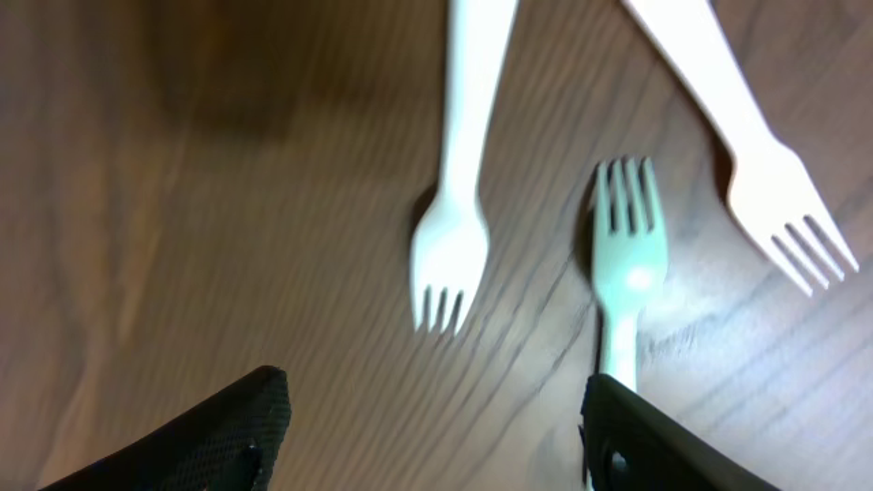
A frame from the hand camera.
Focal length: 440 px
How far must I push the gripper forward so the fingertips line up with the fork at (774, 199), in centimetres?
7.3
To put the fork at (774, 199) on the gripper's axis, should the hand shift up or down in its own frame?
up
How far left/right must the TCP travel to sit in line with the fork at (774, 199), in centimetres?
11.7 to the right
